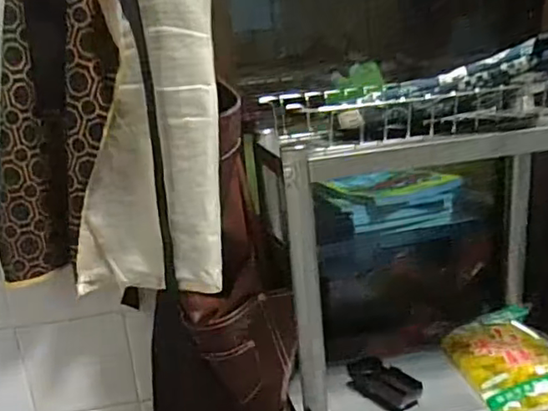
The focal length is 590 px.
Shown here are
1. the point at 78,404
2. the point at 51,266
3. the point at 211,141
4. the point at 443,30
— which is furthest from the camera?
the point at 443,30

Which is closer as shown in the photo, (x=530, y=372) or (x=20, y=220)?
(x=20, y=220)

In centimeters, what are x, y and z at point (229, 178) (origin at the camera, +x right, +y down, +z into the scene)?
(-5.6, -3.2, 71.5)

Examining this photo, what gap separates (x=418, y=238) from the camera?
3.333ft

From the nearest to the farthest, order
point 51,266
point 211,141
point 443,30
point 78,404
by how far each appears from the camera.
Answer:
point 211,141, point 51,266, point 78,404, point 443,30

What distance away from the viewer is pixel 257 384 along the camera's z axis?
758mm

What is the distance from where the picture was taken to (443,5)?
36.66 inches

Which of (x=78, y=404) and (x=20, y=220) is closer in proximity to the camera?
(x=20, y=220)

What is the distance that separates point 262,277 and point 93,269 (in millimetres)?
220

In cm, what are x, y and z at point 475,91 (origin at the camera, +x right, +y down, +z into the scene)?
(20.9, -11.8, 65.5)

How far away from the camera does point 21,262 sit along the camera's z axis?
2.325 ft

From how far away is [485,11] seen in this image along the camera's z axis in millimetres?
899

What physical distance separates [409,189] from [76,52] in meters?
0.546

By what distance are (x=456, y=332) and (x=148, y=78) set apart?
578 millimetres

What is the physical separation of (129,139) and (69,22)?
0.463 ft

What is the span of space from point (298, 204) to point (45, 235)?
0.329 meters

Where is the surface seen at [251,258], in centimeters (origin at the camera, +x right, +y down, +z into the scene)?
(-3.1, 6.8, 74.4)

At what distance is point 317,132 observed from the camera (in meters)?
0.783

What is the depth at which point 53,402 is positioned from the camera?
825 millimetres

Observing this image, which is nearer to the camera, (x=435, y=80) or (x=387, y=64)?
(x=435, y=80)

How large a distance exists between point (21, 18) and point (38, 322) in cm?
40.2

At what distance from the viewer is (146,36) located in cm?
64.5

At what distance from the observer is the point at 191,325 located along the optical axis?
2.401 ft
